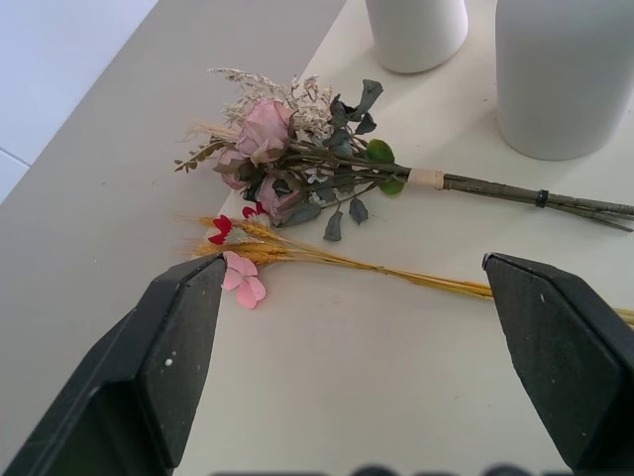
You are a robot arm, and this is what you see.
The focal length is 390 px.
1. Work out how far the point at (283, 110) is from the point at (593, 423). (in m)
0.250 metres
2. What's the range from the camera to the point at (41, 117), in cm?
57.4 centimetres
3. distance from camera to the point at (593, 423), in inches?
2.5 inches
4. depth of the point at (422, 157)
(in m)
0.306 metres
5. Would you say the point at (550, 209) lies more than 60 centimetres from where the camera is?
no
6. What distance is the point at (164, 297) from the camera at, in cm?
7.1 centimetres
